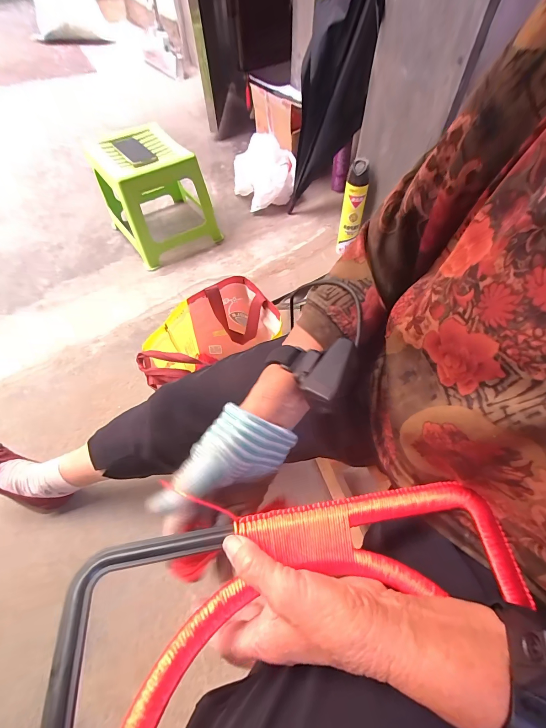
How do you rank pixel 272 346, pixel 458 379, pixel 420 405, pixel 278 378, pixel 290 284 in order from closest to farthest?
pixel 458 379
pixel 420 405
pixel 278 378
pixel 272 346
pixel 290 284

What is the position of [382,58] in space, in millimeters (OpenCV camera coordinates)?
(254, -686, 743)

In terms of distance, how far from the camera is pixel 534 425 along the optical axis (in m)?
0.159

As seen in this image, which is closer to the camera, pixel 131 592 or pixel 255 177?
pixel 131 592

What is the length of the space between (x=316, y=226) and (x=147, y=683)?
1250 mm

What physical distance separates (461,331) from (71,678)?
335 mm

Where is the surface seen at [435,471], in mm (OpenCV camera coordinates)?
(142, 95, 250)

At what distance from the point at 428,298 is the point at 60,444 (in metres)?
0.858

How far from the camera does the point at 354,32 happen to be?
2.651ft

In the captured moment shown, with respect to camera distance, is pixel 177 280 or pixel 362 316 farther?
pixel 177 280

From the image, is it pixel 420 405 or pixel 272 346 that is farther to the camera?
pixel 272 346

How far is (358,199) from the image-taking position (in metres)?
0.925

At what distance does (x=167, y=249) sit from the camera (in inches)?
42.78

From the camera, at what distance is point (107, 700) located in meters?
0.486

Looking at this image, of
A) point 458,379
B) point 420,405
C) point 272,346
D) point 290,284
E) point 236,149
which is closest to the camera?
point 458,379

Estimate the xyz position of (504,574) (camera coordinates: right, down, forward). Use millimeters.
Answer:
(181, 165, 215)

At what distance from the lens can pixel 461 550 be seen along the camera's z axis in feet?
0.793

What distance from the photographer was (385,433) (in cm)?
28.6

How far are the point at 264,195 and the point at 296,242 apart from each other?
0.207 m

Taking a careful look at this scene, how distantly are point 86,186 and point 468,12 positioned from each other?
1.397 metres

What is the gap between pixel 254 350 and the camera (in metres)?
0.454

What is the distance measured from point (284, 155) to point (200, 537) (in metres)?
1.311

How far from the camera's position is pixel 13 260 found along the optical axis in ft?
3.580
